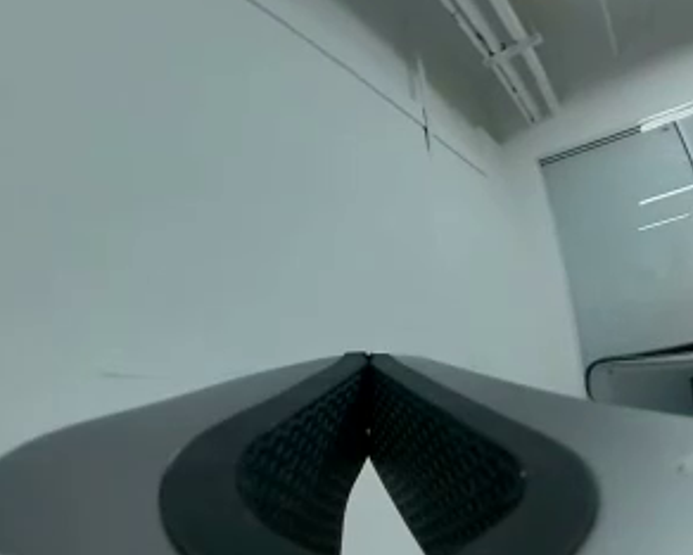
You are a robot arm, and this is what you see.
the point at (x=601, y=354) vs the point at (x=74, y=150) farther = The point at (x=601, y=354)
depth reading for the point at (x=641, y=326) = 6.4 feet
the point at (x=378, y=46) compared to the point at (x=554, y=309), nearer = The point at (x=378, y=46)
farther from viewpoint the point at (x=29, y=219) vs the point at (x=523, y=88) = The point at (x=523, y=88)
distance the point at (x=523, y=88) to the point at (x=74, y=150) = 8.2 feet
Distance (the point at (x=641, y=326), the point at (x=378, y=46)) = 7.7 feet
